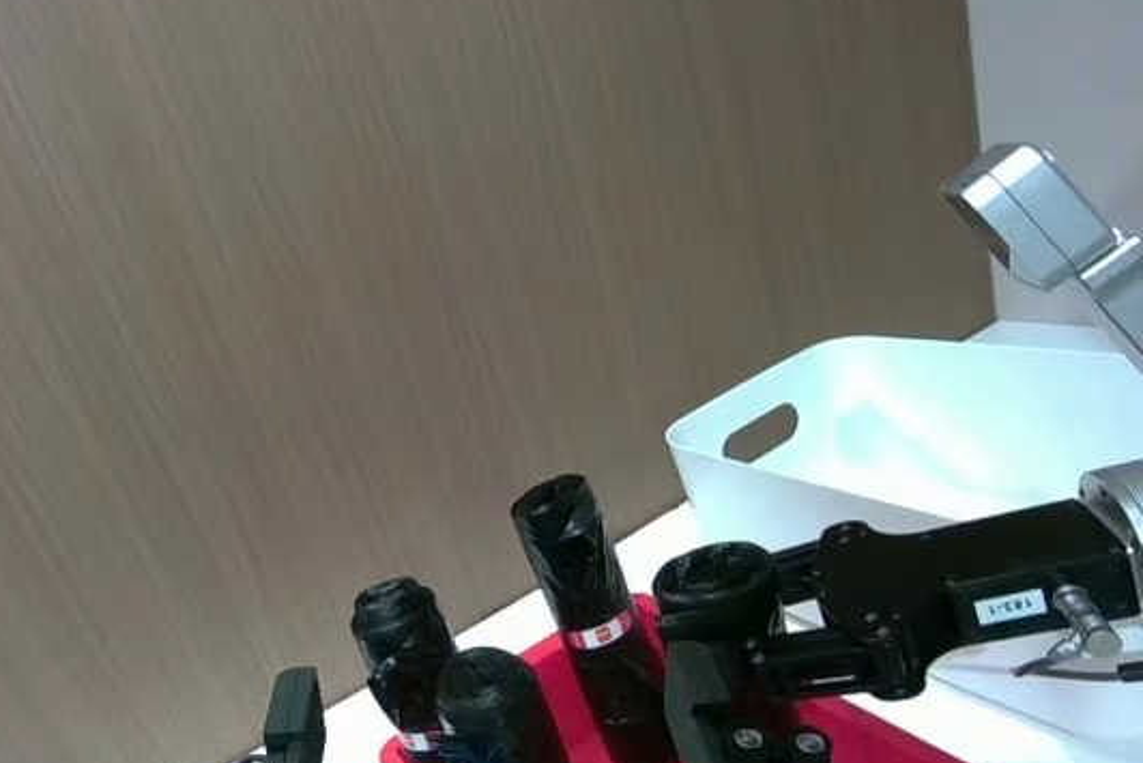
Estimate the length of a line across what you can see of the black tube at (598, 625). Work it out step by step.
Physical size: about 3.9 cm
Edge pixels: (563, 640), (635, 611)
Size in the image = sqrt((635 - 563)^2 + (640 - 611)^2) = 78 px
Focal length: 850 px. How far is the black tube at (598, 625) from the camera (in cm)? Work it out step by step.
Distance = focal length * physical size / size in the image = 850 * 3.9 / 78 = 42.5 cm
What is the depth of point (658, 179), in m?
0.643
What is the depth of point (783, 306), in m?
0.716
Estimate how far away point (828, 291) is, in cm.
73.4
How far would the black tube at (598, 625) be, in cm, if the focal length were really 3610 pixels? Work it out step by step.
Distance = focal length * physical size / size in the image = 3610 * 3.9 / 78 = 180.5 cm
